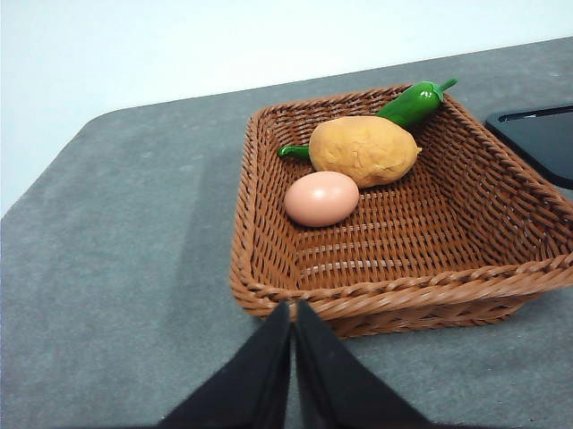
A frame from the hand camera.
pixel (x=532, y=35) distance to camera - 0.71 metres
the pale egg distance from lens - 0.31 metres
